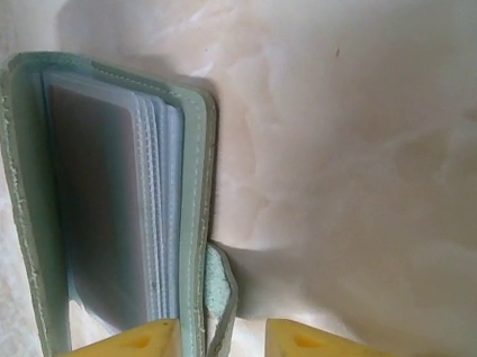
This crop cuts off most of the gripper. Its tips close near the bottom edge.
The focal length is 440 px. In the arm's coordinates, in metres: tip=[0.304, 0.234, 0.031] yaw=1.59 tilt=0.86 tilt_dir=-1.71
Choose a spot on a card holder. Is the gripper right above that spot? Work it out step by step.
Card holder: at (109, 146)
Going straight down, the gripper lands at: (287, 301)
Gap right in the image ≈ -0.059 m
Gap up in the image ≈ 0.029 m
Image right, in the arm's axes = (cos(yaw), sin(yaw)) = (cos(1.59), sin(1.59)) = (-0.019, 1.000)
Image up, in the arm's axes = (-sin(yaw), cos(yaw)) = (-1.000, -0.019)
Move = gap right * image right + gap up * image up = -0.059 * (-0.019, 1.000) + 0.029 * (-1.000, -0.019) = (-0.028, -0.060) m
New position = tip + move = (0.304, 0.234) + (-0.028, -0.060) = (0.276, 0.174) m
Length of the move = sqrt((-0.028)^2 + (-0.060)^2) = 0.066 m
Lined up (within 0.02 m)? 0.066 >= 0.02, so no
